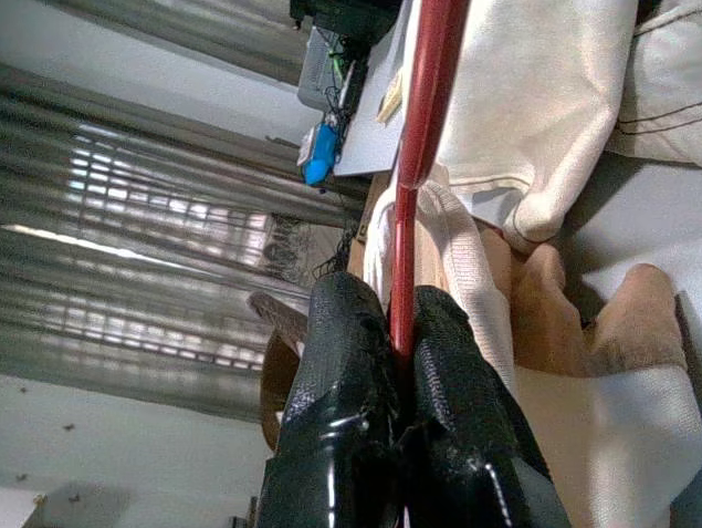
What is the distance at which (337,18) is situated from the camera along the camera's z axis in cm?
102.9

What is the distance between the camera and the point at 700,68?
4.69 inches

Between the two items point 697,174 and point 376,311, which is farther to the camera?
point 697,174

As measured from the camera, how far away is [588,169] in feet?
0.534

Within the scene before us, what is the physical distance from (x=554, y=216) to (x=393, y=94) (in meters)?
0.568

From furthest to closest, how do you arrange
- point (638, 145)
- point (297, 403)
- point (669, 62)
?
point (638, 145) → point (669, 62) → point (297, 403)

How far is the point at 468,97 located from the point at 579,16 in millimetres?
70

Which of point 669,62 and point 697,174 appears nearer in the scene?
point 669,62

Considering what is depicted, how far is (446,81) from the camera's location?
0.060 metres

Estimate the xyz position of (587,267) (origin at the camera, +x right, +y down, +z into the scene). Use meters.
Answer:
(0.107, 0.001, 0.200)

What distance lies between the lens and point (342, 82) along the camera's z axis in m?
1.304

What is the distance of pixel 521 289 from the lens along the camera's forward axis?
20.8 centimetres

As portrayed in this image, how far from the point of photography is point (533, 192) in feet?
0.656

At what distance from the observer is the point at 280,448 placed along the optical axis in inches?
2.45

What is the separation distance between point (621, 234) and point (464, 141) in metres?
0.085

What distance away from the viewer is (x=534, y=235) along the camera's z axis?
0.690 ft

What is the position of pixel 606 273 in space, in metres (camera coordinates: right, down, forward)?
(0.109, 0.004, 0.189)

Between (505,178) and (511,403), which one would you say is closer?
(511,403)

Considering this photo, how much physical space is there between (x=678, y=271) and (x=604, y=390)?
53mm

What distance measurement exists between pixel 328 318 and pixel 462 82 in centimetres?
15.9

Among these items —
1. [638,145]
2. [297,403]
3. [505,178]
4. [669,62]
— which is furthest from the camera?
[505,178]

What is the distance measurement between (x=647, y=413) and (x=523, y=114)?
115 millimetres

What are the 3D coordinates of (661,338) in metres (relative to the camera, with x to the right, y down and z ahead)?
(0.104, 0.025, 0.148)
